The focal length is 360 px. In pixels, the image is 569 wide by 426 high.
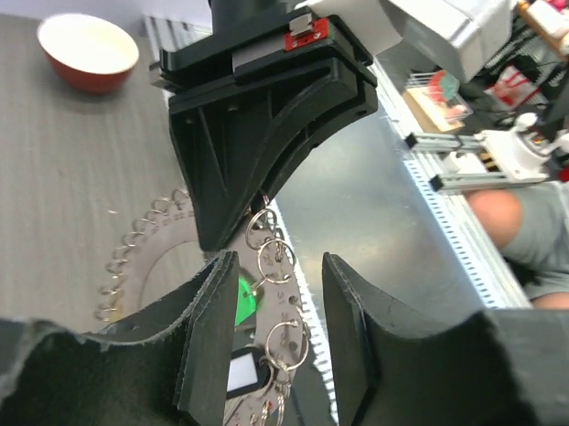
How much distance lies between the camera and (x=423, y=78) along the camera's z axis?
105.54 inches

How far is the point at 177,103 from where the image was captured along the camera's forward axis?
0.188m

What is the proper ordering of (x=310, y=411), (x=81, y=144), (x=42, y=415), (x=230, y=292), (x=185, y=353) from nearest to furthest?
1. (x=42, y=415)
2. (x=185, y=353)
3. (x=230, y=292)
4. (x=310, y=411)
5. (x=81, y=144)

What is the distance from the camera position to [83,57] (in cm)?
50.4

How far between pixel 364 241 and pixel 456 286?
0.190 metres

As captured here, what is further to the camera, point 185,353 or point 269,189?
point 269,189

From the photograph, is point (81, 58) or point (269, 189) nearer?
point (269, 189)

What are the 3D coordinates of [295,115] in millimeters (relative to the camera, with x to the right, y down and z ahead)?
(5, -44, 161)

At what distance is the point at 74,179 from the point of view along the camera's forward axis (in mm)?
435

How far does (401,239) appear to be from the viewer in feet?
2.036

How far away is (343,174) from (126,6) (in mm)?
481

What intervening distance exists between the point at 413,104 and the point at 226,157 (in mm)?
2623

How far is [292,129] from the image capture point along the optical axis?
0.170m

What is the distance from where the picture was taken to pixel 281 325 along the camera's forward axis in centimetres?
18.1

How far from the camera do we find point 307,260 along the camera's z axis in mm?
513

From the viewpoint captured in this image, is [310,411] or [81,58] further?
[81,58]

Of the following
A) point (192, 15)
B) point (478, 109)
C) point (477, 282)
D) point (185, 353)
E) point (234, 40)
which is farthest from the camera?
point (478, 109)

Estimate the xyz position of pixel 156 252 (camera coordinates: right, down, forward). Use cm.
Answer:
(-8.0, 2.5, 22.7)

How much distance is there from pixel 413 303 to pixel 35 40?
687mm

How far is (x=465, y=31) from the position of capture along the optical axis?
0.119 meters

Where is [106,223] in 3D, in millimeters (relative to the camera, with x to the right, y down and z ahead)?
(-210, 12, 423)

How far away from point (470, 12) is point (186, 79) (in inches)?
5.11

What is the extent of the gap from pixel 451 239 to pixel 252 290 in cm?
59.5
